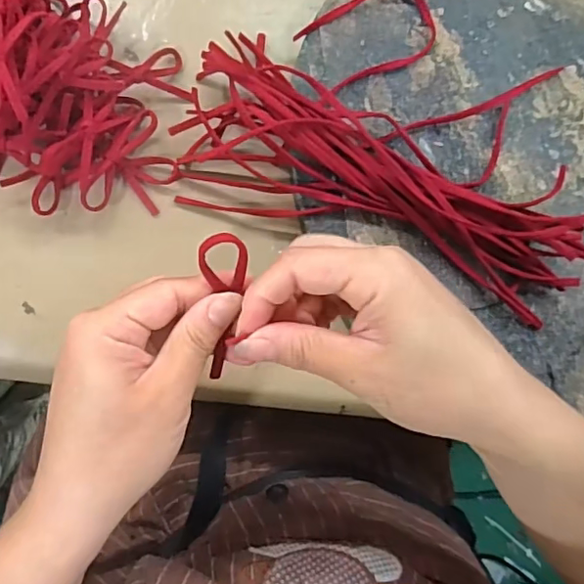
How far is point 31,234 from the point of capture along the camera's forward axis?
327mm

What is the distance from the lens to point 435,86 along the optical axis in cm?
37.5

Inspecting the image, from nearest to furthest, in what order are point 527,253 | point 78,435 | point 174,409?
point 78,435 < point 174,409 < point 527,253

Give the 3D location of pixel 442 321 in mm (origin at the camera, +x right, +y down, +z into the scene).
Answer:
(59, 11, 224)

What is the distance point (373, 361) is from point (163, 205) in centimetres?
18.4

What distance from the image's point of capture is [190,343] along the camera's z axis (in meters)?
0.234

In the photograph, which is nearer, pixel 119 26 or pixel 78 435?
pixel 78 435

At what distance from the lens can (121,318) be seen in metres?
0.224

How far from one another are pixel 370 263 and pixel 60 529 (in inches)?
6.30

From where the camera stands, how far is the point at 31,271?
0.325m

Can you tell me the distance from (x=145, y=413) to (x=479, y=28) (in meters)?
0.340

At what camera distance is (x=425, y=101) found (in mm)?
373

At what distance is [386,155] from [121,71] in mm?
171

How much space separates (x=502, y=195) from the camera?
378mm

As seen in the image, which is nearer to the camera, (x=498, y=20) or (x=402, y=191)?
(x=402, y=191)

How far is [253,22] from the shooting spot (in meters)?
0.371

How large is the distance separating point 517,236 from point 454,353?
0.166 m

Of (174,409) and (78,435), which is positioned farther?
(174,409)

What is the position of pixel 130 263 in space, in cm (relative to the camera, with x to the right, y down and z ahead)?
(-10.3, -1.8, 34.2)

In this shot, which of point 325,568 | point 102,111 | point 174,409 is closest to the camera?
point 174,409

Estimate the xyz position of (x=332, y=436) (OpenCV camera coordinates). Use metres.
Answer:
(0.030, 0.112, 0.434)

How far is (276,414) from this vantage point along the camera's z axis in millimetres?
420
